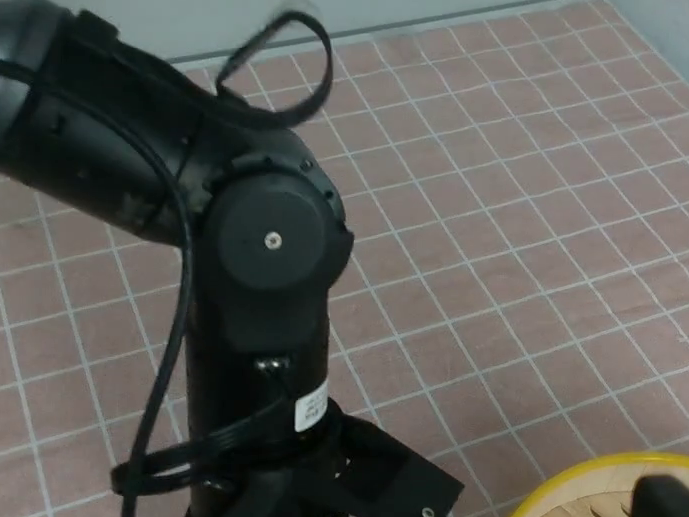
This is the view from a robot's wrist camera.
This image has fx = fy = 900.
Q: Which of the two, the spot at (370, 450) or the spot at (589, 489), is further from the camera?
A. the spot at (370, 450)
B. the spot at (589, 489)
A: B
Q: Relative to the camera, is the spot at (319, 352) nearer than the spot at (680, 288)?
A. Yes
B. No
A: A
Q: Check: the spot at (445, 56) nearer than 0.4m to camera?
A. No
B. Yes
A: A
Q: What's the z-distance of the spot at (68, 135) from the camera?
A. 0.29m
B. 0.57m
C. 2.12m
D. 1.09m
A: A
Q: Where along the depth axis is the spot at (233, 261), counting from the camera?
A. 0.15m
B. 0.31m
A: B
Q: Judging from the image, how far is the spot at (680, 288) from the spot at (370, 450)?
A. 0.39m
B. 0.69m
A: A
